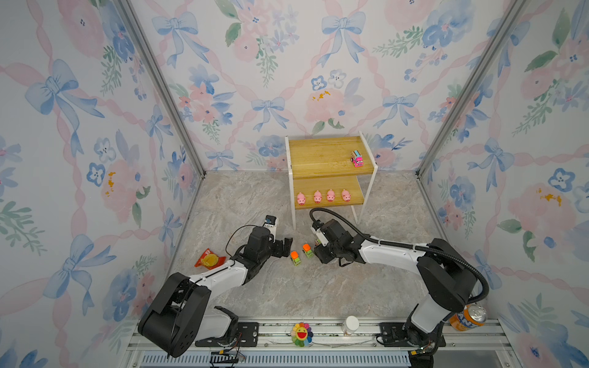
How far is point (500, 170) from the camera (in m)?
0.77
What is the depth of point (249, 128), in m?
1.06
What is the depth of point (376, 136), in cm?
108.9
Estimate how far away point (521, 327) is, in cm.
70.1
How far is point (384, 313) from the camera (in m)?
0.80
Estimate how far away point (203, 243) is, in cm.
96.7
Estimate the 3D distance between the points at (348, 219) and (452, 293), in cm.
60.2
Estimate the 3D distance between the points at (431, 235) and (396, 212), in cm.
17.0
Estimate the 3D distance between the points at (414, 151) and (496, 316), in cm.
74.5
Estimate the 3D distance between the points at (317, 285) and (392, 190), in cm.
61.4
